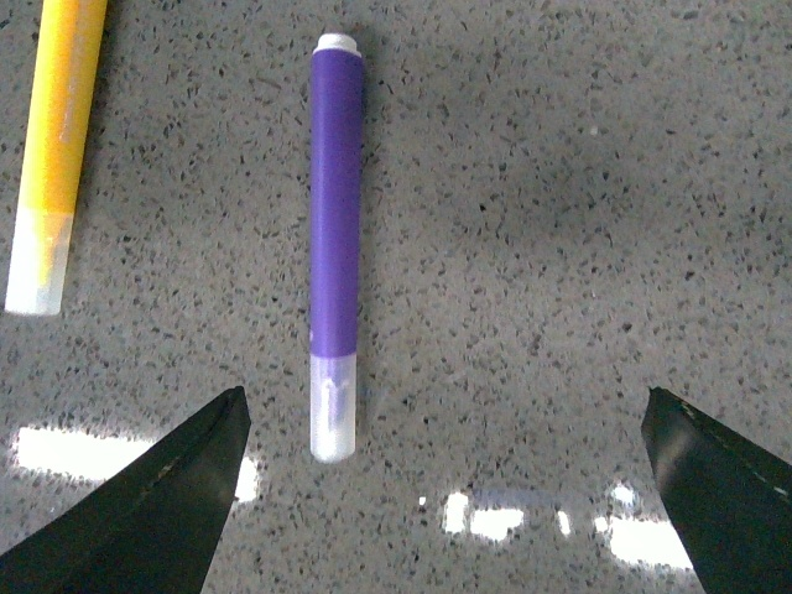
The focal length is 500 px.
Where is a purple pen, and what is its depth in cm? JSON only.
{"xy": [337, 62], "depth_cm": 14.4}
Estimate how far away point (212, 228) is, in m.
0.164
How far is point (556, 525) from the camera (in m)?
0.168
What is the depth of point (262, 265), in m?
0.164
